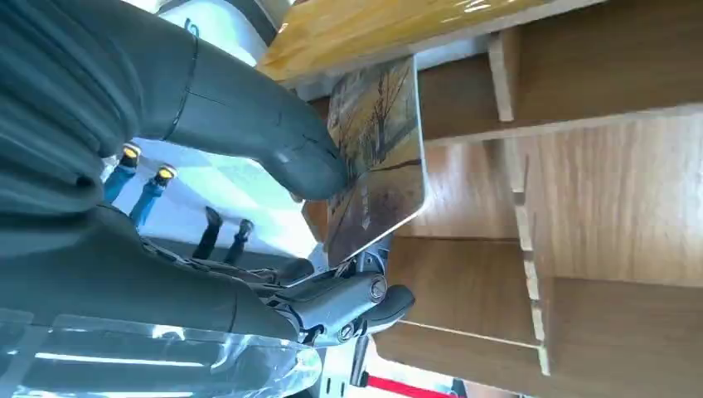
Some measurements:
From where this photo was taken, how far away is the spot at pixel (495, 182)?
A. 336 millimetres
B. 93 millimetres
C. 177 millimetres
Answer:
C
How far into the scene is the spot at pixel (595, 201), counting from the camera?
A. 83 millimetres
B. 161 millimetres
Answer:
B
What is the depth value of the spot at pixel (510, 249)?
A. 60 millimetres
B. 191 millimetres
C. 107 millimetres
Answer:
B
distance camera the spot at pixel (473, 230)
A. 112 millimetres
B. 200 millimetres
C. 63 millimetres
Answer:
B
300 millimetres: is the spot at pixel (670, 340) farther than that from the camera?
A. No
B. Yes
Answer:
A
